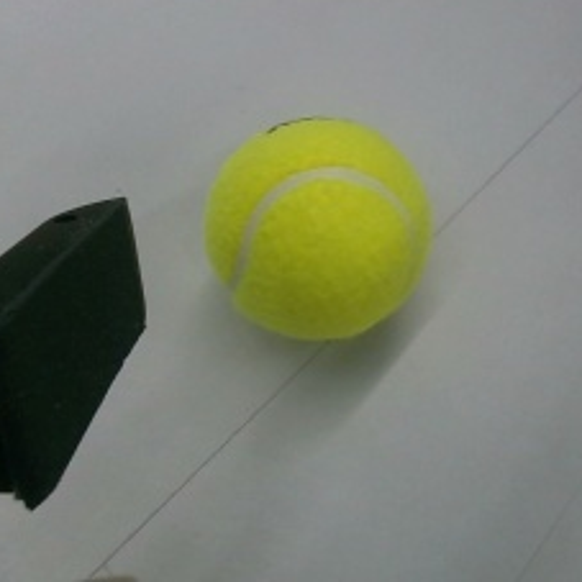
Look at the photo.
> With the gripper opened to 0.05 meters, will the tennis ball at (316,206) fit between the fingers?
no
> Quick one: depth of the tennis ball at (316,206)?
roughly 13.7 centimeters
